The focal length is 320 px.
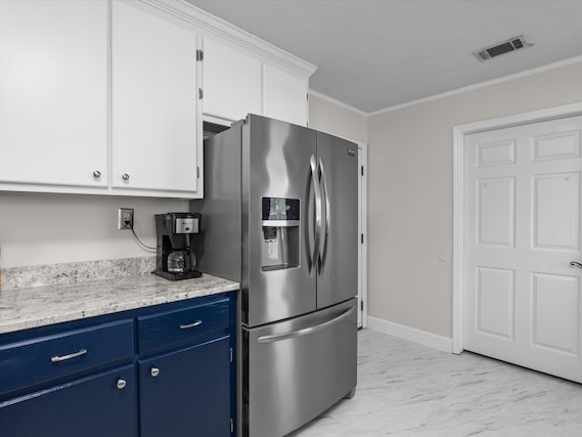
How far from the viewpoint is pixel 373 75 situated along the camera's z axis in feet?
9.12

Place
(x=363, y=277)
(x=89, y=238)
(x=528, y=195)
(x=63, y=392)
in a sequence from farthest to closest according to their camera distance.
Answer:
1. (x=363, y=277)
2. (x=528, y=195)
3. (x=89, y=238)
4. (x=63, y=392)

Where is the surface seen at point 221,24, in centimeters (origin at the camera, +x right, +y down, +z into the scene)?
(-43, -121, 200)

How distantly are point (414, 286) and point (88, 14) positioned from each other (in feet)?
11.2

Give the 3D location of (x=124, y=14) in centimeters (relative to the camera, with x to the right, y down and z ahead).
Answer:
(-87, -106, 169)

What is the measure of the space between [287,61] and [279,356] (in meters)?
2.04

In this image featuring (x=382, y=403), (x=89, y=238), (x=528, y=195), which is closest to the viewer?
(x=89, y=238)

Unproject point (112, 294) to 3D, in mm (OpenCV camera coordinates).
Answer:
(-855, 362, 1543)

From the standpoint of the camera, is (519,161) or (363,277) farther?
(363,277)

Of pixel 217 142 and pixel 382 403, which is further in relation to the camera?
pixel 382 403

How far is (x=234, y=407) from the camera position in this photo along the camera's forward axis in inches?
69.5

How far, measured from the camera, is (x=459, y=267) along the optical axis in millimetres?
3124

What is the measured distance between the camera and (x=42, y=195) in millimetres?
1748

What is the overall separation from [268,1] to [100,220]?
1602 millimetres

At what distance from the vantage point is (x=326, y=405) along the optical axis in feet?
6.78

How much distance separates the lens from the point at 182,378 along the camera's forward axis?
158 cm

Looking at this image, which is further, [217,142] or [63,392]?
[217,142]

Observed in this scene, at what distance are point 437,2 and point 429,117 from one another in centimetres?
160

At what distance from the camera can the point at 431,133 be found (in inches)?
130

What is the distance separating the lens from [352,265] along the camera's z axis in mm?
2277

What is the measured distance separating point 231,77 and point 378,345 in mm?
2842

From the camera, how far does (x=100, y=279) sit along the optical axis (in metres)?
1.89

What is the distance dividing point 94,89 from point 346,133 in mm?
2529
